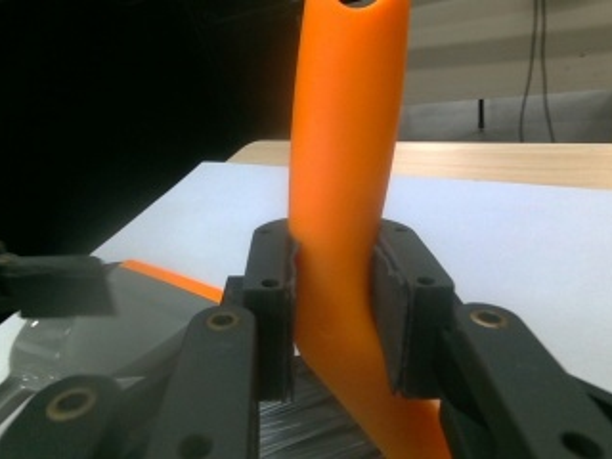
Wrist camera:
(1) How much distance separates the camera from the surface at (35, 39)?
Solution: approx. 87.3 cm
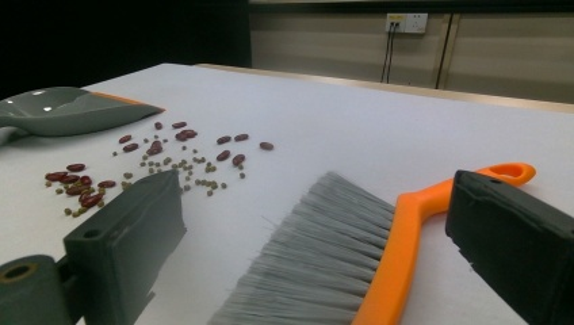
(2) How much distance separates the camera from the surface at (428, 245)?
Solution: approx. 17.8 cm
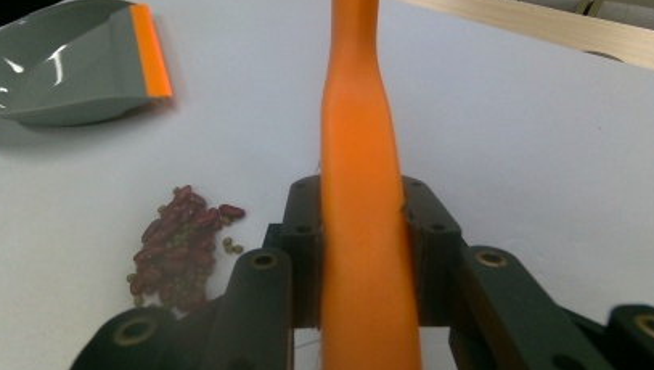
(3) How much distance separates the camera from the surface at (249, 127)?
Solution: approx. 25.4 cm
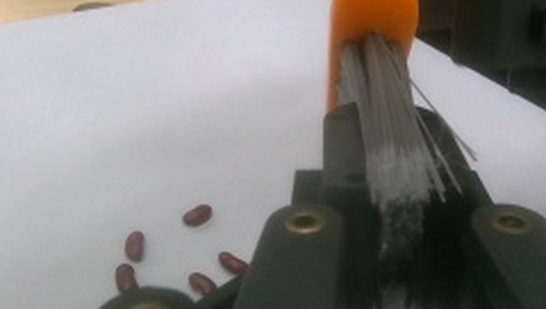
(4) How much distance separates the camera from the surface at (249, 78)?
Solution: approx. 38.6 cm
